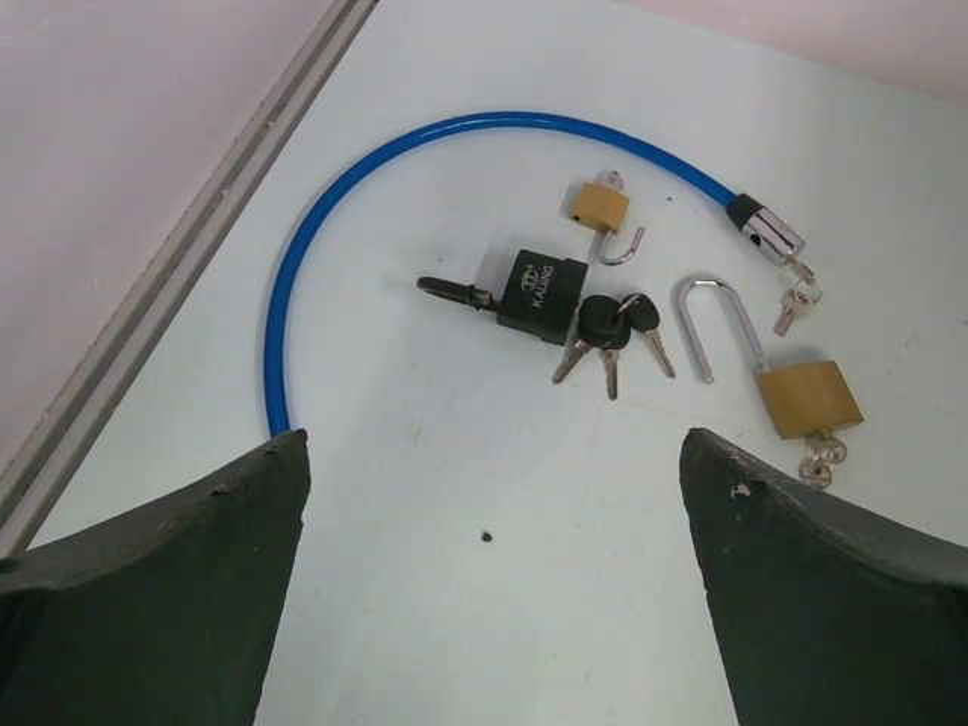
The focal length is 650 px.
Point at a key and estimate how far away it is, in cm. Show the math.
Location: (636, 303)
Opposite edges: (632, 293), (674, 377)
Size in the image = √((674 − 632)² + (377 − 293)²) = 94 px
Actual size ≈ 6.3 cm
Depth = focal length × actual size ÷ size in the image = 650 × 6.3 ÷ 94 = 43.6 cm
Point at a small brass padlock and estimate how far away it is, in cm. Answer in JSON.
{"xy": [809, 401], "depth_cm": 41.5}
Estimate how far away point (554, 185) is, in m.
0.490
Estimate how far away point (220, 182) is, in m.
0.499
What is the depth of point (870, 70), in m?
0.590
